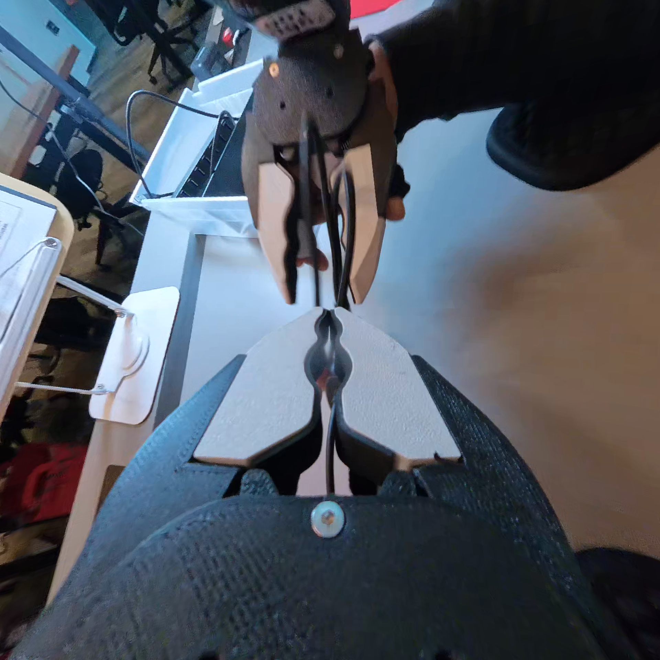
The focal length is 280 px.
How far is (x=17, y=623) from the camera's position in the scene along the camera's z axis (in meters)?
1.338

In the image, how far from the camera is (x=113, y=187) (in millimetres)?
2584

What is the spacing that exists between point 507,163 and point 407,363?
29.6cm

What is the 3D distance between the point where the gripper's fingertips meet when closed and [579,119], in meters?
0.304

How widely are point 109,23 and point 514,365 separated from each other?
402.2 cm

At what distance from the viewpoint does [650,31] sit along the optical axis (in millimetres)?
207

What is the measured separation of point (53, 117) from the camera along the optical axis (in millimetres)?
1573

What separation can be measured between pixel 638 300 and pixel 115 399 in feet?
2.124

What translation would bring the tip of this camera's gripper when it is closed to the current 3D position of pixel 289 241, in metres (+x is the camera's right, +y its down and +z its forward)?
(-0.027, -0.051, 0.044)

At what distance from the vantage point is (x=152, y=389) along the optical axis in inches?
16.61

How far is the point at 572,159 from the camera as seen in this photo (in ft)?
0.793

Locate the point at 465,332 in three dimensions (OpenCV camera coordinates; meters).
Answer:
(0.126, 0.003, 0.257)

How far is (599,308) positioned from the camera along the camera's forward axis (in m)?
0.219

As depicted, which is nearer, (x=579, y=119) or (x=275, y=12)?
(x=275, y=12)

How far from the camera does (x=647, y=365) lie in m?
0.198

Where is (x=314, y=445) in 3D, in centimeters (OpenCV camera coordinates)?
(-0.4, 3.1, 7.4)

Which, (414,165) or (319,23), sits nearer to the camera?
(319,23)

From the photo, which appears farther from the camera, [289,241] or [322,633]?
[289,241]

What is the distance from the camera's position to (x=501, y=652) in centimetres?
3.7

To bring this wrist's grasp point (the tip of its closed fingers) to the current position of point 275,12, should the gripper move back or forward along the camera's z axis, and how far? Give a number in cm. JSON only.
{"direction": "back", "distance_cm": 1.8}

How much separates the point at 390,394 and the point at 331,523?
3.8 centimetres

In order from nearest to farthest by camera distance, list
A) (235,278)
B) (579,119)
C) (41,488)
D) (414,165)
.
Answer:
(579,119) → (414,165) → (235,278) → (41,488)

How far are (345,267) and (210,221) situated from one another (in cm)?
31.7

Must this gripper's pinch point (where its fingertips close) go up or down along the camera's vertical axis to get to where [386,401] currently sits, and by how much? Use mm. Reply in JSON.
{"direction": "down", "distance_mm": 29}

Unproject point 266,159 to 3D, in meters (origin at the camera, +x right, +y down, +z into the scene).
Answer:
(-0.041, -0.111, 0.180)

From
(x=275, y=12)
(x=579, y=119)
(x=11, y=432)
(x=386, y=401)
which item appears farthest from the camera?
(x=11, y=432)

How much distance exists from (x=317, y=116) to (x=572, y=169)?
0.233 m
